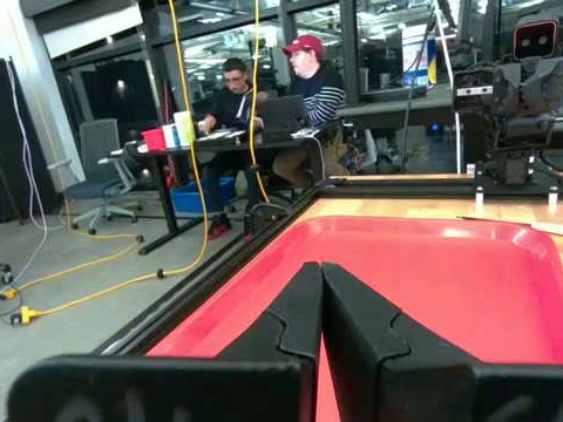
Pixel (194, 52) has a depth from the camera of 4.40 m.
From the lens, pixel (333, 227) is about 0.64 m away.
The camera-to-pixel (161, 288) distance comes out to 2.44 m.
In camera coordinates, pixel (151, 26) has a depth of 4.18 m.
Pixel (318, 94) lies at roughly 2.37 m from the camera.
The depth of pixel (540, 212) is 0.61 m.
